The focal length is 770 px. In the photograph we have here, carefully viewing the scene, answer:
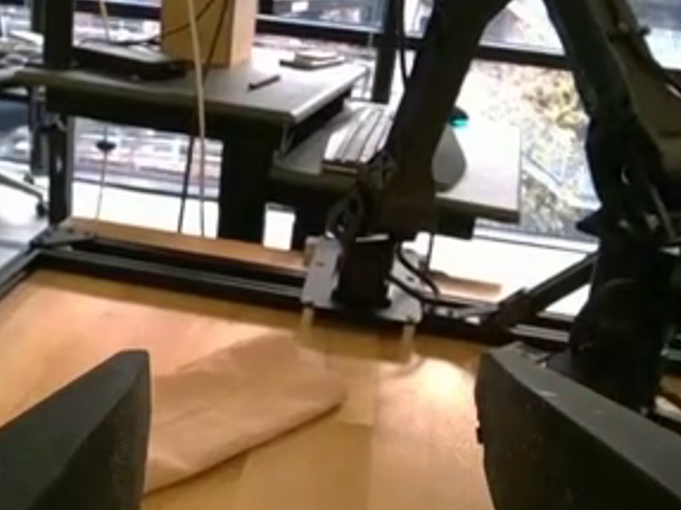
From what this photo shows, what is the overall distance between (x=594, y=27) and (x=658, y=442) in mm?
545

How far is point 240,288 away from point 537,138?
8.411 feet

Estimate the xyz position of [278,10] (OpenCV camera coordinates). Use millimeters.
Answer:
(-255, -985, 3092)

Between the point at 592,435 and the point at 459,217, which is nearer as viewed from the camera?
the point at 592,435

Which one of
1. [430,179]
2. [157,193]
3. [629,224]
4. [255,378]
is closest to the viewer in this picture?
[629,224]

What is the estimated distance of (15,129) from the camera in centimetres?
290.3

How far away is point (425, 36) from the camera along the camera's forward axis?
0.688 m

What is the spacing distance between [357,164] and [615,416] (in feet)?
3.425

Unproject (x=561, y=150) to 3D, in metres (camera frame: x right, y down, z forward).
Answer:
(0.872, -0.419, 3.209)

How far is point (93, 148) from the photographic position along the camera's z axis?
274.1 cm

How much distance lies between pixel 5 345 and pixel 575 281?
580 mm

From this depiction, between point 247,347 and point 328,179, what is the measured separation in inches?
17.37

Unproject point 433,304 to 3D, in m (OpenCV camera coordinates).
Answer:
(0.098, 0.054, 0.861)

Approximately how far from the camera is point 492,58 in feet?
10.198

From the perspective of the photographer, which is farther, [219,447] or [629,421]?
[219,447]

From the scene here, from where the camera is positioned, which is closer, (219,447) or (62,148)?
(219,447)

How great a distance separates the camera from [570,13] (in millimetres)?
587

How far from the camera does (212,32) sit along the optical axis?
126.8 centimetres

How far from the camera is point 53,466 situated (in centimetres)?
6.9

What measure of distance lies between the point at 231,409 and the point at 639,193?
35.0 centimetres

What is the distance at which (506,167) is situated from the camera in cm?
129.7

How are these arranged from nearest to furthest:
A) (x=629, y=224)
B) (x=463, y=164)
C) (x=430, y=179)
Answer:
(x=629, y=224), (x=430, y=179), (x=463, y=164)

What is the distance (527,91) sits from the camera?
3.140m
